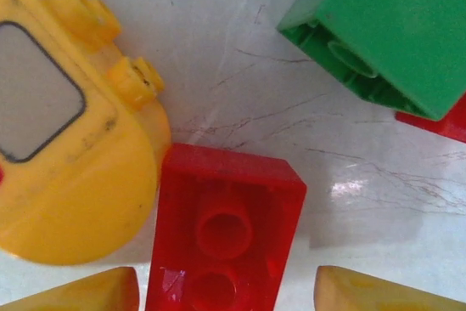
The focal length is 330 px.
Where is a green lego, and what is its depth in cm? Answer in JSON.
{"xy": [401, 25], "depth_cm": 5.6}
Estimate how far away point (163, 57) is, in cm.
8.5
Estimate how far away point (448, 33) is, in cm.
5.7
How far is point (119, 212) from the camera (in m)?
0.062
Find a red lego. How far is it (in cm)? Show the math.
Pixel: (230, 206)
Edge pixels: (154, 251), (283, 267)
Span in the image = sqrt((283 - 154)^2 + (267 - 251)^2) = 130 px
True span: about 3.1 cm
Depth = focal length * true span / span in the image = 330 * 3.1 / 130 = 7.9 cm
